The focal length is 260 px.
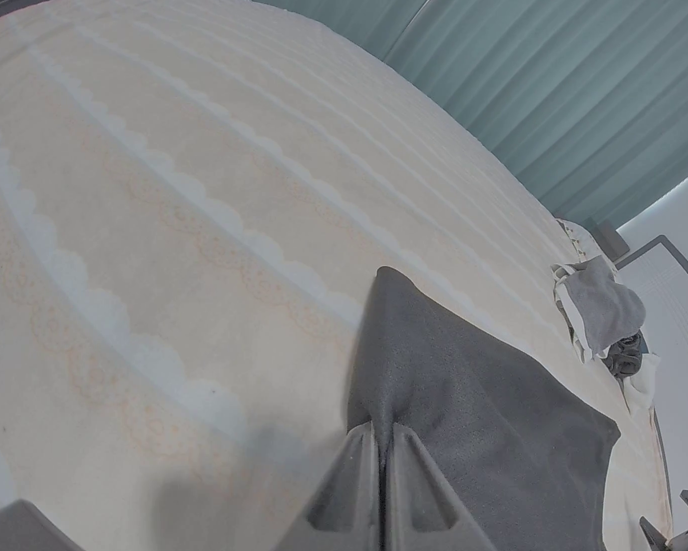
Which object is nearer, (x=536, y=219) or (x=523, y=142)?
(x=536, y=219)

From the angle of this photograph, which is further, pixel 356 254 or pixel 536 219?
pixel 536 219

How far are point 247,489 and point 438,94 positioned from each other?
163.4 cm

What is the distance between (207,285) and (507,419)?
7.58 inches

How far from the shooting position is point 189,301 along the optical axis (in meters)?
0.103

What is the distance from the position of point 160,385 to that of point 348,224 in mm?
142

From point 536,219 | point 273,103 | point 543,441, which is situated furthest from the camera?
point 536,219

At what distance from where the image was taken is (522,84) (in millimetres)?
965

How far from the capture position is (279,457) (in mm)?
83

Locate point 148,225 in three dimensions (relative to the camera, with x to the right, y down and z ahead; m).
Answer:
(-0.095, -0.025, 0.112)

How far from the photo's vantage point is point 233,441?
0.080m

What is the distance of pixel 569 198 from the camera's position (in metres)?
1.168

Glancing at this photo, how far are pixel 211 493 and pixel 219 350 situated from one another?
5.3 centimetres

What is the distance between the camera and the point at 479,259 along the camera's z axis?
0.257m

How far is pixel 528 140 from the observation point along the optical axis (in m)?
1.114

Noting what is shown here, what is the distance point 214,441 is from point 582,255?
4.023 ft

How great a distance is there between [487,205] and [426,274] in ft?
0.994

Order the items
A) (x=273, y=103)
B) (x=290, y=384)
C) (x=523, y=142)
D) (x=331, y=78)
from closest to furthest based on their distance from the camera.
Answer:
1. (x=290, y=384)
2. (x=273, y=103)
3. (x=331, y=78)
4. (x=523, y=142)

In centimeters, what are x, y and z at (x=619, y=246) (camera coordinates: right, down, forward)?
(152.2, -20.3, 97.0)

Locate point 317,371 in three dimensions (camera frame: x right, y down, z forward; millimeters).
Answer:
(-13, 42, 111)

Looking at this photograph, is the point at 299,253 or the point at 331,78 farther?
the point at 331,78

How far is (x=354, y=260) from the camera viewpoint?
0.163 m

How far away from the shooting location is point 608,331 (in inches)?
11.13
